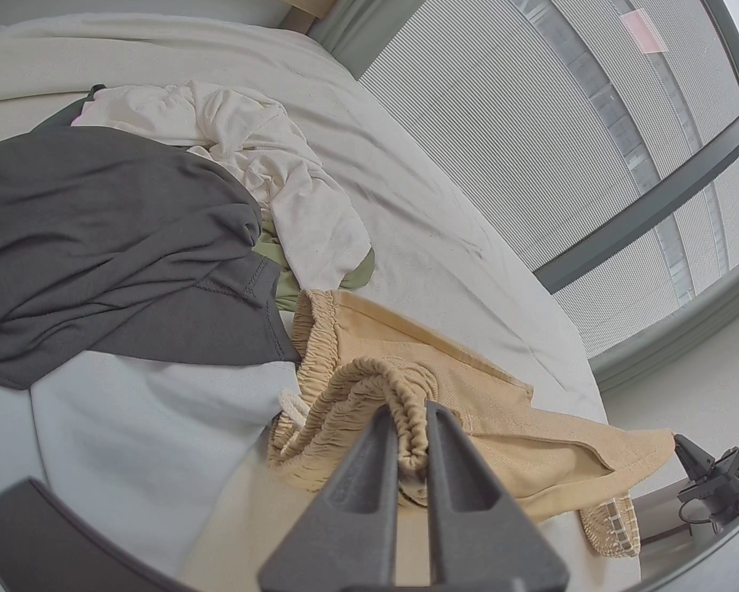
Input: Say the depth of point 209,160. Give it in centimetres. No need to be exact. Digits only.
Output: 20
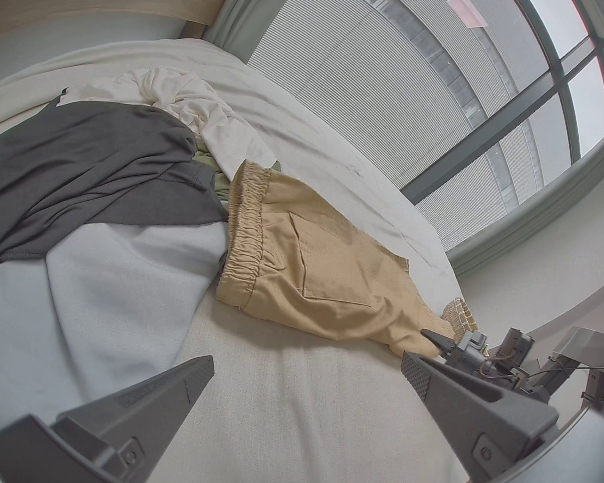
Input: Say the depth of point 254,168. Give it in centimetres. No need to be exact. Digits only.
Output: 21
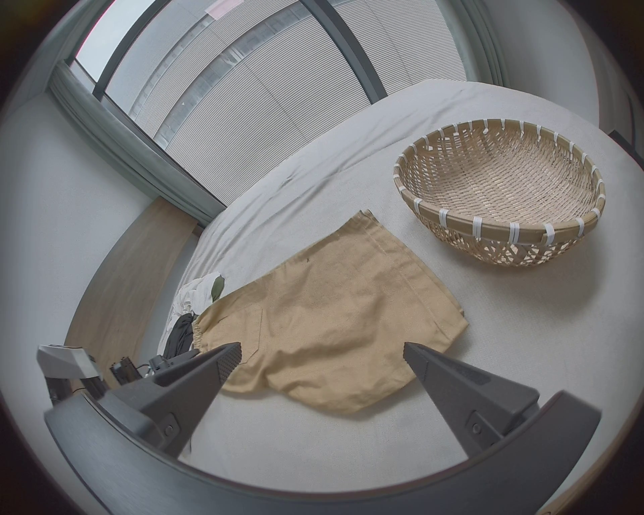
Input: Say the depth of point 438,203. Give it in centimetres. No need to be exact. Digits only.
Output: 22
